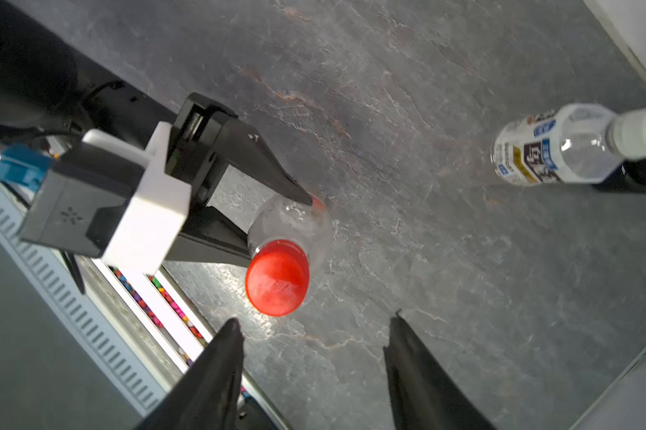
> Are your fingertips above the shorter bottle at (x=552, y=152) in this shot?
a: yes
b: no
b
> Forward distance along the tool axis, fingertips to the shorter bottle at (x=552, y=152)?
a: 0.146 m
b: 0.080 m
a
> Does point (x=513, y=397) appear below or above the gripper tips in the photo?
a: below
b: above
a
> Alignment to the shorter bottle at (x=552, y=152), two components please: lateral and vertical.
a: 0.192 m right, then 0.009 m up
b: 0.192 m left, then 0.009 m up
a
